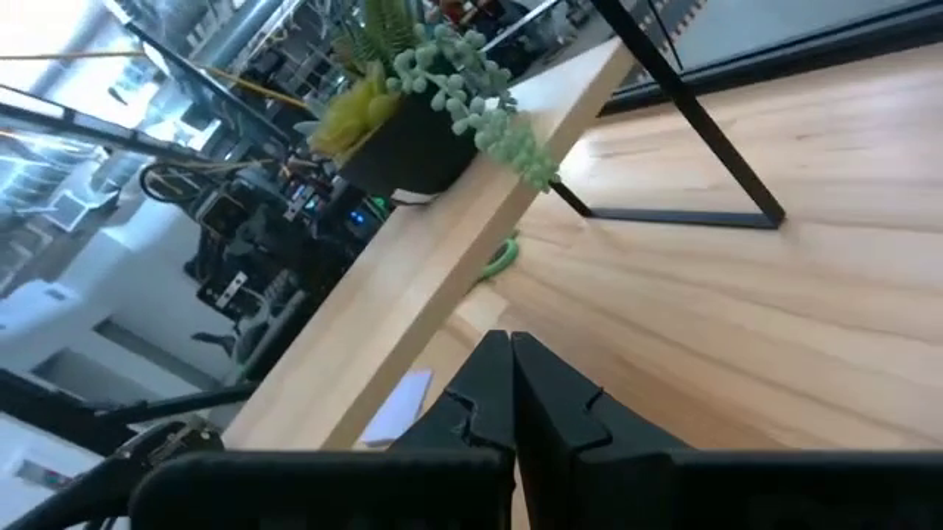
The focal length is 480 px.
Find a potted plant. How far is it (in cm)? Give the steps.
Location: (423, 112)
Endpoints: (405, 201), (478, 32)
Size in pixels = sqrt((478 - 405)**2 + (201 - 32)**2) = 184 px
Real size ~ 10.8 cm
Distance = focal length * real size / size in pixels = 480 * 10.8 / 184 = 28.2 cm
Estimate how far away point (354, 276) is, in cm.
36.7
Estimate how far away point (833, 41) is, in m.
0.319
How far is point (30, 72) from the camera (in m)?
2.909
